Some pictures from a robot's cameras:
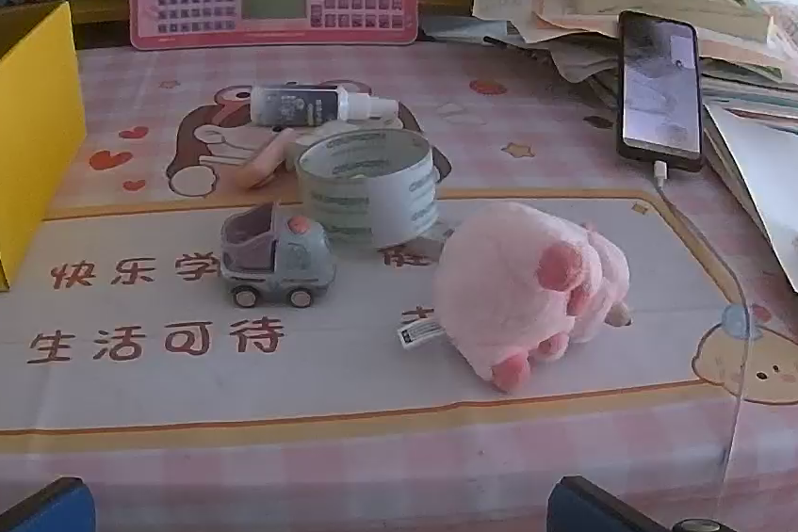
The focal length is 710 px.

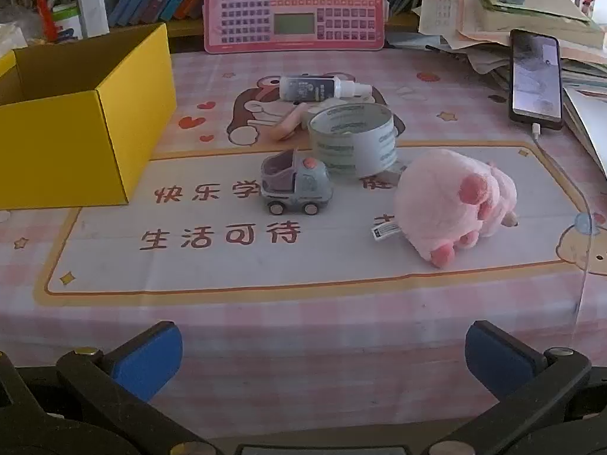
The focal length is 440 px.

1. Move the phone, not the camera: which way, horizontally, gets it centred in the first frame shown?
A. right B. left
B.
